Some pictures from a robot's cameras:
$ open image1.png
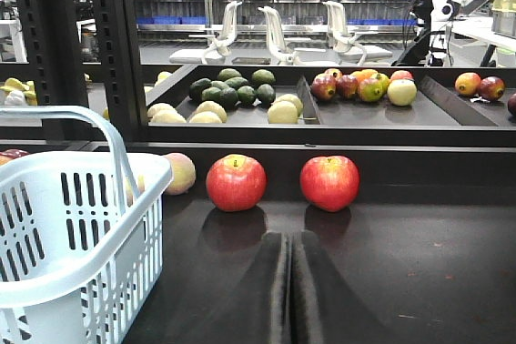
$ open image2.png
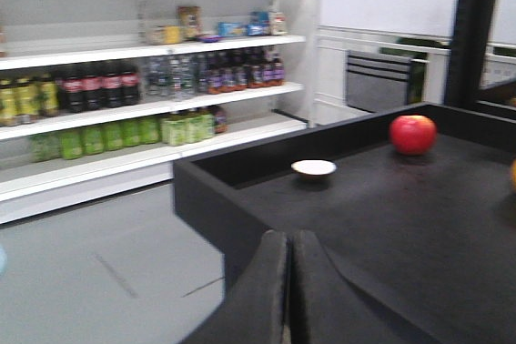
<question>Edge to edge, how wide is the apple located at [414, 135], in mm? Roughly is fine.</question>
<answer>~100 millimeters</answer>
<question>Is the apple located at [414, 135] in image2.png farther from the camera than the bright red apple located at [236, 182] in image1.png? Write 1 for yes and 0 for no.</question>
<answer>1</answer>
